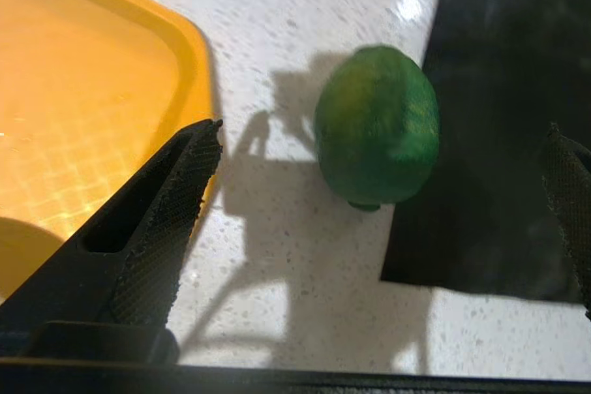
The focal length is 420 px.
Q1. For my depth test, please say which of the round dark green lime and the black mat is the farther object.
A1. black mat

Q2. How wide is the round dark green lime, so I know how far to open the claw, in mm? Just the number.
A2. 63

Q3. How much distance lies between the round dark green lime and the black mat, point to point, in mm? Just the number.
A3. 165

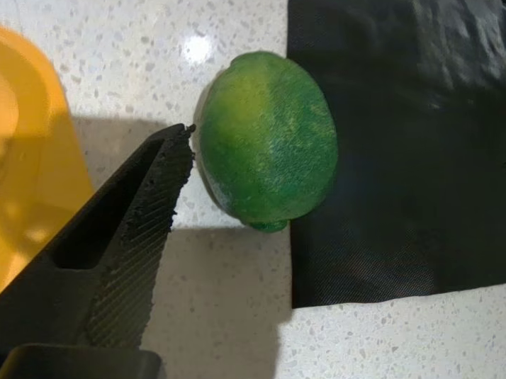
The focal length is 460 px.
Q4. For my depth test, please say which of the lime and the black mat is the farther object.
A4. black mat

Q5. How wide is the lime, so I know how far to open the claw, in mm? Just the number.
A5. 80

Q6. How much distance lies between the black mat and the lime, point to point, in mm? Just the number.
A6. 164

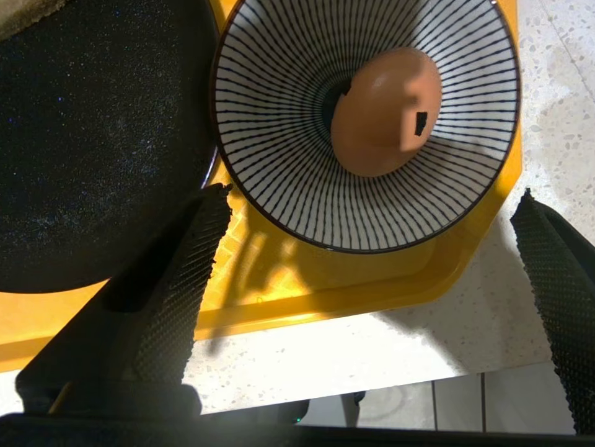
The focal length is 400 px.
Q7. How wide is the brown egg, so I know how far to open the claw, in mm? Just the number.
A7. 40

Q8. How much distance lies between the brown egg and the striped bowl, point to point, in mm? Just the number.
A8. 49

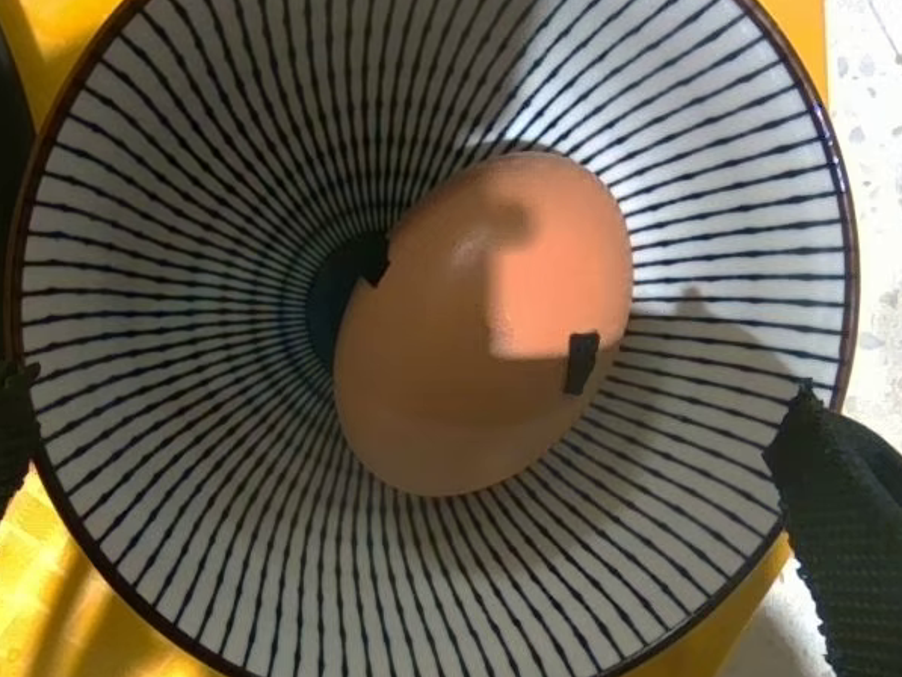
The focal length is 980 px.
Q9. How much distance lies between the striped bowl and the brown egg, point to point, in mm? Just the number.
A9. 49

